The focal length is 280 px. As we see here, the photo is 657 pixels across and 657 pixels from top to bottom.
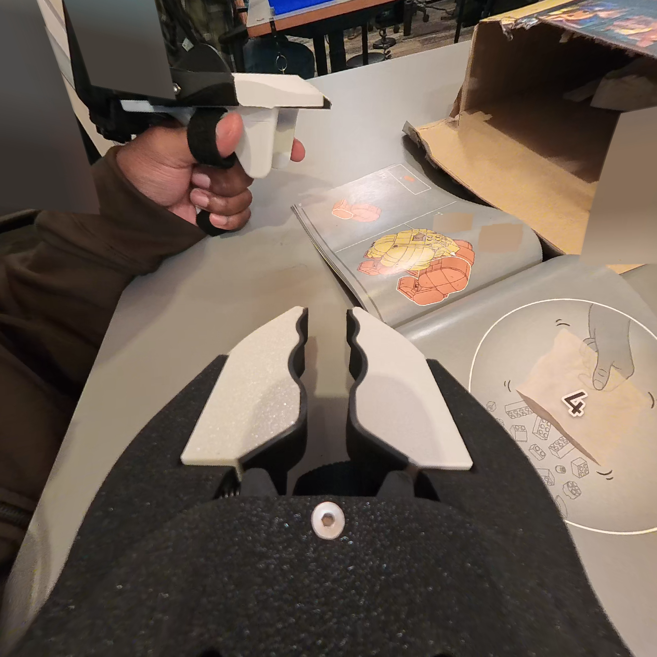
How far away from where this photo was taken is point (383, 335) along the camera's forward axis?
0.107 meters

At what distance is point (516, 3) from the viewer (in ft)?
4.897

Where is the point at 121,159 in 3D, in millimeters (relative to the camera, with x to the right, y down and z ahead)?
(-155, -127, 207)

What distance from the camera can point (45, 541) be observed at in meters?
0.153

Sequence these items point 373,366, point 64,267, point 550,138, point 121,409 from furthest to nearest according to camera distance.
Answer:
point 550,138
point 64,267
point 121,409
point 373,366

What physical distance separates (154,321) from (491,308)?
248 mm

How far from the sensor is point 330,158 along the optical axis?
0.322m

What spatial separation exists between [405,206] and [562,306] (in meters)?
0.153

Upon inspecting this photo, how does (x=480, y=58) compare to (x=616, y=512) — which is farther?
(x=480, y=58)

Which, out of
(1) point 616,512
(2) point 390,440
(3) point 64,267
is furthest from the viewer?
(3) point 64,267

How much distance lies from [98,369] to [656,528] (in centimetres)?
33.5

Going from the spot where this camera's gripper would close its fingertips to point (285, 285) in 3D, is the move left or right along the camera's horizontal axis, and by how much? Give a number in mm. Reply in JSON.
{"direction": "left", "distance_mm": 35}

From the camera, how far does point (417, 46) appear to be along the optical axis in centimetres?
276.5

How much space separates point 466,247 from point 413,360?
13.1 cm

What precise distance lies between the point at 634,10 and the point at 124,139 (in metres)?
0.415

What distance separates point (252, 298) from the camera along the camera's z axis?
0.742 feet

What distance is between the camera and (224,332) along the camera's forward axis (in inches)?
8.35

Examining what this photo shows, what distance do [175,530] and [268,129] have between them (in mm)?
227

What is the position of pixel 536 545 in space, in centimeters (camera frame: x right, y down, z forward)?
(3.8, 4.0, 5.1)

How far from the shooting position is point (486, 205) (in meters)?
0.231

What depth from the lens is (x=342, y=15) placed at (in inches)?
47.54

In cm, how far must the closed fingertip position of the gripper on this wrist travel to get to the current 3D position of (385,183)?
20.1

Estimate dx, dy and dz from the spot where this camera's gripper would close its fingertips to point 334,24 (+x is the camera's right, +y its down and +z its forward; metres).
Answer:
(0.027, -1.347, 1.085)

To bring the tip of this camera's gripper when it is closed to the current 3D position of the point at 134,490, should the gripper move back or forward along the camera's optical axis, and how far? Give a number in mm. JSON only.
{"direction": "back", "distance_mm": 87}

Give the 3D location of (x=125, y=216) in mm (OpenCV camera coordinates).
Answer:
(-168, -93, 228)

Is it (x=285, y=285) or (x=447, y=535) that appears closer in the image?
(x=447, y=535)

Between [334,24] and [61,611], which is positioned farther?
[334,24]
